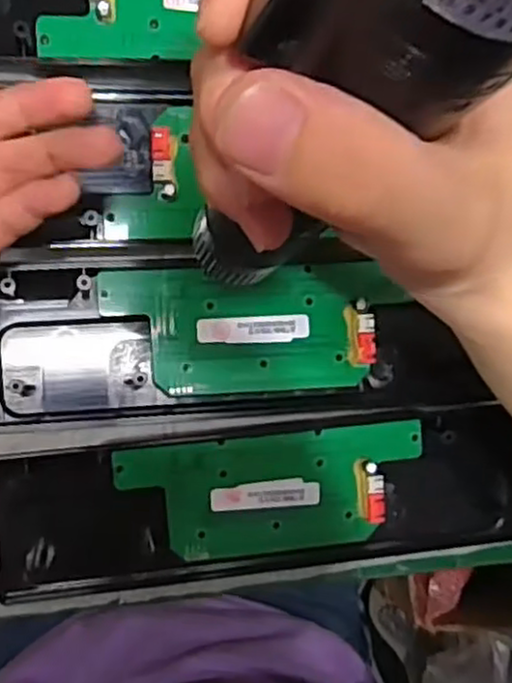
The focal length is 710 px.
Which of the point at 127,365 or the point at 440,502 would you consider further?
the point at 440,502

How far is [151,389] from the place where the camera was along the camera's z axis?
0.309m

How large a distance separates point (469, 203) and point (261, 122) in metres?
0.045

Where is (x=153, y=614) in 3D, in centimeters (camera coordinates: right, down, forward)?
(-6.6, 17.6, 44.1)

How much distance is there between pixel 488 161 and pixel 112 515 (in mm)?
224

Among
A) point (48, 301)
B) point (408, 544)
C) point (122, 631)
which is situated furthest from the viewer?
point (122, 631)

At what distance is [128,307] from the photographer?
0.302 meters

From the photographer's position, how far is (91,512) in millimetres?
308

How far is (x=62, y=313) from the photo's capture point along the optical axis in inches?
11.91

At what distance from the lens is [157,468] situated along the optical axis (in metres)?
0.303

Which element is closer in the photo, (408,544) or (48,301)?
(48,301)

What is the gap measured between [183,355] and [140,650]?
20.5 cm

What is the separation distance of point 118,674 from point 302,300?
0.778ft

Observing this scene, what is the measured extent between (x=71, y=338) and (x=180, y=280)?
53 millimetres

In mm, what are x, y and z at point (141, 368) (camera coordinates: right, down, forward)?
(-50, 12, 308)

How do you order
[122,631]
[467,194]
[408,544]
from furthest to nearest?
1. [122,631]
2. [408,544]
3. [467,194]

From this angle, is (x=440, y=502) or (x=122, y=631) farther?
(x=122, y=631)

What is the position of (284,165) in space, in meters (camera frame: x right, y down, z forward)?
(0.005, -0.030, 0.129)

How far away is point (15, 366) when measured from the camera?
0.297 m

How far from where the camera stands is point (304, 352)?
31.9 cm

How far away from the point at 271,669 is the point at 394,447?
0.174 m

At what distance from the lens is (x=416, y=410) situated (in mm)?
329

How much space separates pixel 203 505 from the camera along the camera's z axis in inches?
12.11
